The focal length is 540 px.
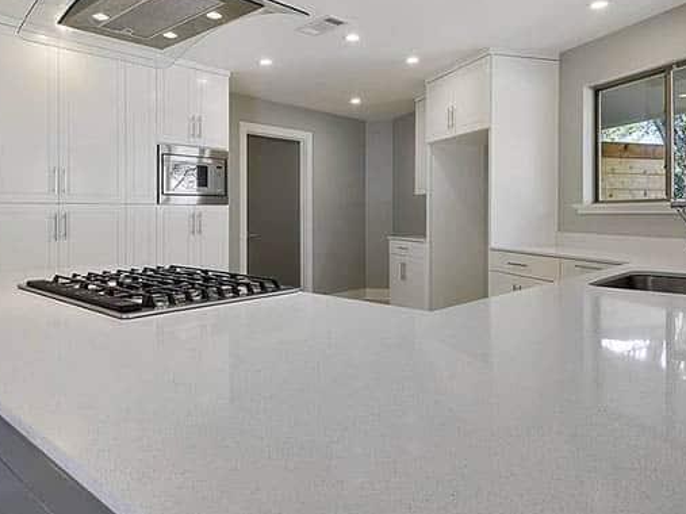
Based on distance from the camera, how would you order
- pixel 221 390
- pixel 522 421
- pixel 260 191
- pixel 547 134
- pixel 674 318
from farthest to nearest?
pixel 260 191 > pixel 547 134 > pixel 674 318 > pixel 221 390 > pixel 522 421

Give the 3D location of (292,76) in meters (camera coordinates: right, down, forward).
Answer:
(-0.45, -1.60, 4.67)

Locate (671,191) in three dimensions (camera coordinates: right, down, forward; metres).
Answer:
(2.04, -0.41, 3.45)

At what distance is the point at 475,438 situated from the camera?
0.58 m

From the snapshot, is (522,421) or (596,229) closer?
(522,421)

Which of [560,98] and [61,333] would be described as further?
[560,98]

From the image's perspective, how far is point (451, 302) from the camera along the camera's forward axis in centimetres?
500

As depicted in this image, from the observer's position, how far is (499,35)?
12.0 ft

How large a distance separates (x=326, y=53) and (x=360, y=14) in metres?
0.83

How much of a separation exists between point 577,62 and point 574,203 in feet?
3.36

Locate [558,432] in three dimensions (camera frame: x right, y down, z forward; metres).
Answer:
(0.23, 0.19, 0.60)

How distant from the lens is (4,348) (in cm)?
97

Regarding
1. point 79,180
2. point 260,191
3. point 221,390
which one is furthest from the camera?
point 260,191

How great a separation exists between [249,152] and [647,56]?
3729 mm

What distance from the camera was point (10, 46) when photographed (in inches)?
123

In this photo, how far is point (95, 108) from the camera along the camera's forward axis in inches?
141

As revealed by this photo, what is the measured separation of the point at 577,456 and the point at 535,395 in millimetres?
186

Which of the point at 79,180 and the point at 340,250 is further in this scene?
the point at 340,250

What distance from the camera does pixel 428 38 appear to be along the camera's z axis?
369 cm

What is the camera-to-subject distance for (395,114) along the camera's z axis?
639 cm

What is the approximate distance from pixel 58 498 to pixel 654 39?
3.88 m

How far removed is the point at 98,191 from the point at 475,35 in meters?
2.80

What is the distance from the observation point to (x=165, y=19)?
5.40 ft
